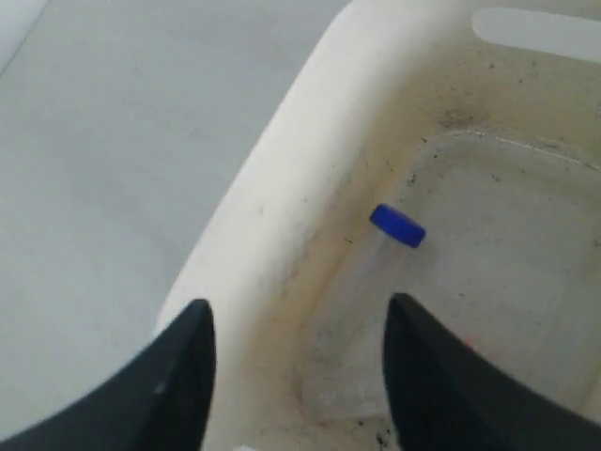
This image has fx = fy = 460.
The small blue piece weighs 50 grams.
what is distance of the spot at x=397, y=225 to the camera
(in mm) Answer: Around 292 mm.
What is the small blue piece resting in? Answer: A scuffed, off-white bin
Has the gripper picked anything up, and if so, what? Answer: No, there is nothing between its fingers.
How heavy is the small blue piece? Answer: 50 grams
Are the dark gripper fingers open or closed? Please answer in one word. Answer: Open
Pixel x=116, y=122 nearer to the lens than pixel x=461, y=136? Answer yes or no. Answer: no
